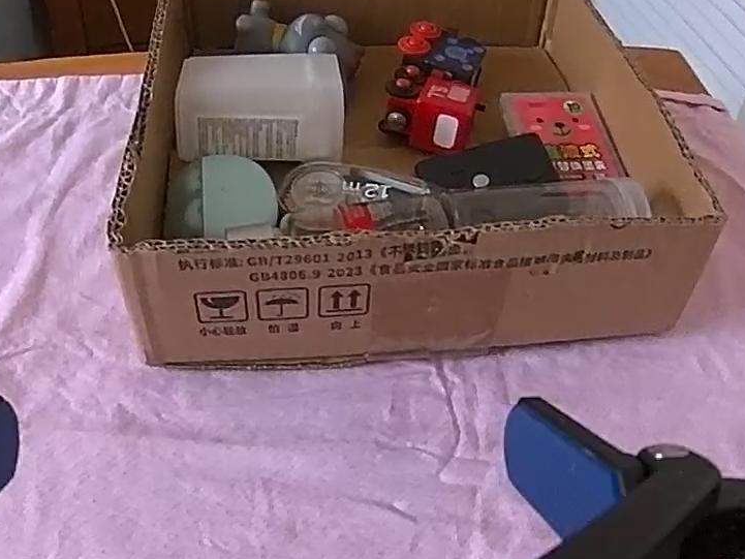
Cropping away the half of the image with the part of the pink cloth at pixel [24, 273], which half would be kept, right or left?
Right.

If this photo were flipped left to right, would the black remote appear to the right or left of the grey toy?
Left.

After a left-right mirror of this image, would the black remote sit in the right or left half?
Left.

After swapping the positions of the grey toy and the pink card pack in an editor, which side of the pink card pack is the grey toy on, right or left?
Right.

If the image were cropped to keep only x >= width / 2, would the pink card pack be cut out?
No.

